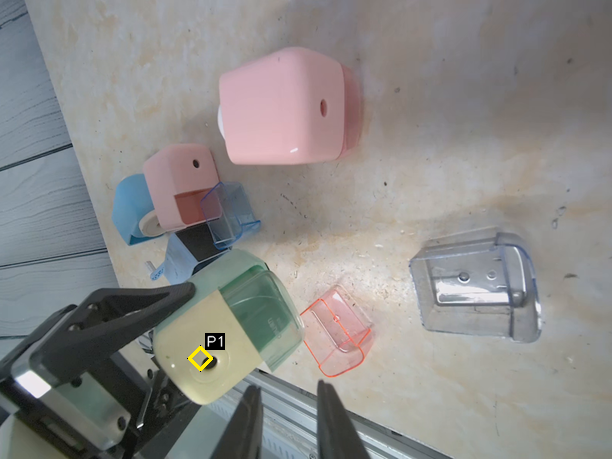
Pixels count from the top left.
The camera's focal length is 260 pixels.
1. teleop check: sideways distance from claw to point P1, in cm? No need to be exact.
left: 5 centimetres
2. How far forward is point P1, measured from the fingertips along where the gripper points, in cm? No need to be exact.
approximately 4 centimetres
